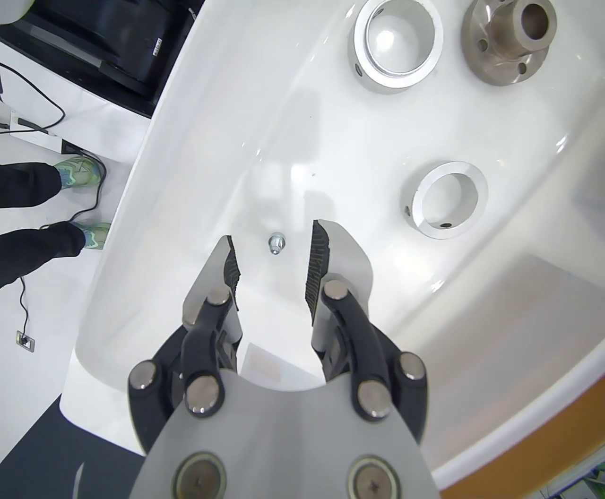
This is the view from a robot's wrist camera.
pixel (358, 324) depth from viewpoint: 2.9 inches
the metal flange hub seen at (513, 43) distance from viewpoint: 4.0 inches
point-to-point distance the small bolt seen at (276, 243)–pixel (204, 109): 3.7 inches
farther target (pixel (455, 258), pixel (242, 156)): pixel (455, 258)
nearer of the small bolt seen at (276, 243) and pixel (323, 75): pixel (323, 75)
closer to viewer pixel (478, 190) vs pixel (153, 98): pixel (478, 190)
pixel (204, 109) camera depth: 5.3 inches
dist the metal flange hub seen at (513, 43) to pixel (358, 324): 6.5 inches
